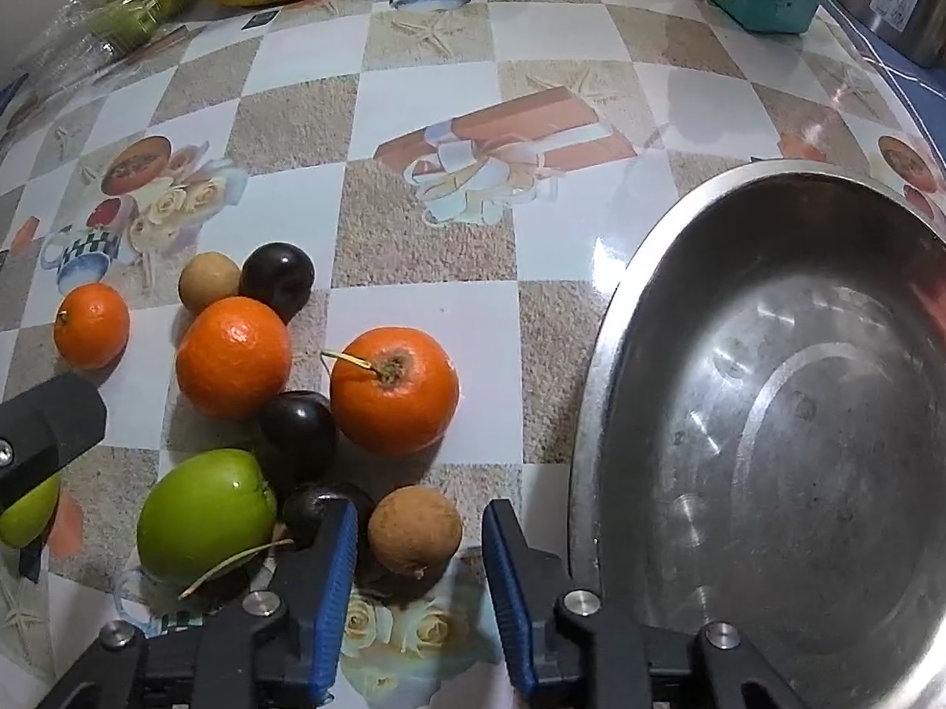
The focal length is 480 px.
Q1. Dragging a cursor across the photo from the left edge to the right edge, which would it pass first, the small brown fruit near (414, 525) or the green apple near (214, 508)?
A1. the green apple

Q2. Moving sideways, through which edge could the steel bowl near (801, 451) leave the frame only after the longer trip: right or left?
A2. left

Q3. If this photo were printed on clear film and viewed from the back, would the green apple near (214, 508) be on the left or right of the small brown fruit near (414, 525)?
A3. right

Q4. To set a sponge in the opposite half of the image from the part of the steel bowl near (801, 451), should the robot put it in the left or right half?
A4. left

